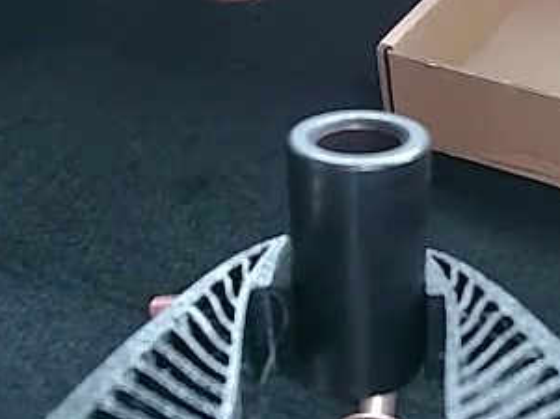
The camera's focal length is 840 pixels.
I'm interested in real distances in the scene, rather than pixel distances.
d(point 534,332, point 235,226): 20.4 centimetres
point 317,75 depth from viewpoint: 36.5 centimetres
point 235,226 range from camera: 30.6 centimetres
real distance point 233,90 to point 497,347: 27.3 centimetres
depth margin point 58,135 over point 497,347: 25.7 centimetres
